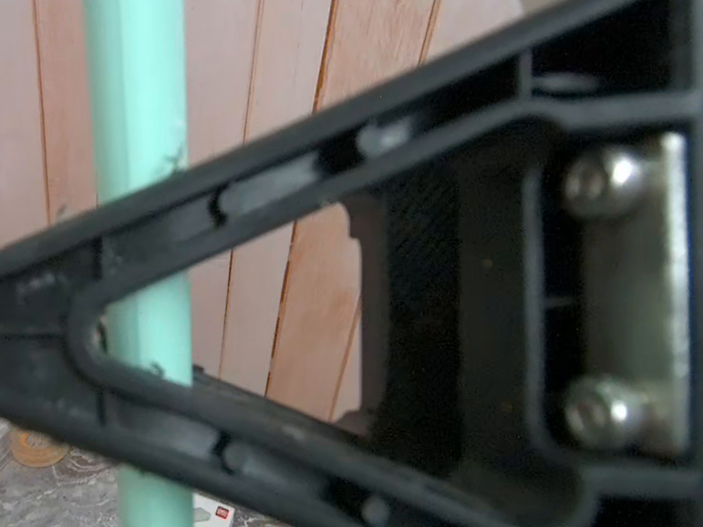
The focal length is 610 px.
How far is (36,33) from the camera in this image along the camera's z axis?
467 millimetres

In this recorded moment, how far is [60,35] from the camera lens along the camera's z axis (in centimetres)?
46.6

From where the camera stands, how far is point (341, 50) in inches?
17.98

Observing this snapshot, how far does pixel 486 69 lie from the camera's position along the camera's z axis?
7.0 centimetres

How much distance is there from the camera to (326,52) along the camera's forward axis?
1.500 ft

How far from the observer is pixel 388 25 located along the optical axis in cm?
44.7

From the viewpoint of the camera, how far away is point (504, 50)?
6.7 centimetres

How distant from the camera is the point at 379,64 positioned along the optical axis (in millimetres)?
458
